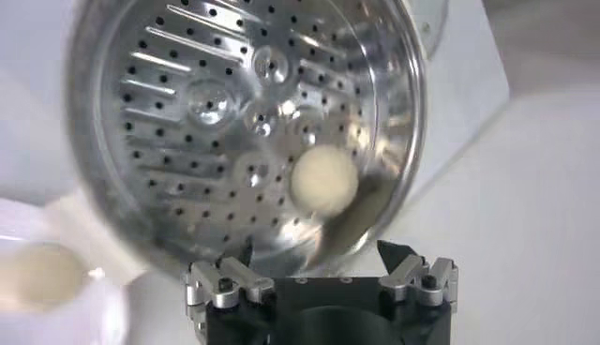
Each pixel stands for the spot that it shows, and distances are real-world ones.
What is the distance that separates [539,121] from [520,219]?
0.275 m

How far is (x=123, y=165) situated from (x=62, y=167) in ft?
0.560

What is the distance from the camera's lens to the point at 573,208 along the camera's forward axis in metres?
0.432

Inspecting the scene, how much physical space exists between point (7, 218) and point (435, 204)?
2.013 ft

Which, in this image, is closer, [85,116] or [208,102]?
[85,116]

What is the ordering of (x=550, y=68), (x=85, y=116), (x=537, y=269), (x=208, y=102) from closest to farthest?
1. (x=85, y=116)
2. (x=208, y=102)
3. (x=537, y=269)
4. (x=550, y=68)

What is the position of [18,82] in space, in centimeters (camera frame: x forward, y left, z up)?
(34.0, 31.4, 10.2)

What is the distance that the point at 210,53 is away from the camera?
0.278 meters

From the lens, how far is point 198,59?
0.901ft

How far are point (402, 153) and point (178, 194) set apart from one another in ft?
0.728

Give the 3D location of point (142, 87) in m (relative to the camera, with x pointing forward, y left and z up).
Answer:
(0.259, 0.135, 0.074)

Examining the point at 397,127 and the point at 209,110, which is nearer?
the point at 209,110

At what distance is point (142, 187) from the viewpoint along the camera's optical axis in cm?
26.9

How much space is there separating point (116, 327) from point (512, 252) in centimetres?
52.9

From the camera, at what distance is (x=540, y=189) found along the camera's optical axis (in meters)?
0.485

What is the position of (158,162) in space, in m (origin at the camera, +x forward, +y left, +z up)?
(0.273, 0.127, 0.012)

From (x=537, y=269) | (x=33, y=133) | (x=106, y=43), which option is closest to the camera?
(x=106, y=43)

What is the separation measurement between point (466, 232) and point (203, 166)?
415 millimetres

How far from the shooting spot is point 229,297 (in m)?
0.141

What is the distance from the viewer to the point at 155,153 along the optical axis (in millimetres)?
271

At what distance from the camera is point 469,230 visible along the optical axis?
0.491 meters

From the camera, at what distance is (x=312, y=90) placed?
0.323 meters

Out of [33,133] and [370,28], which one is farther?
[33,133]
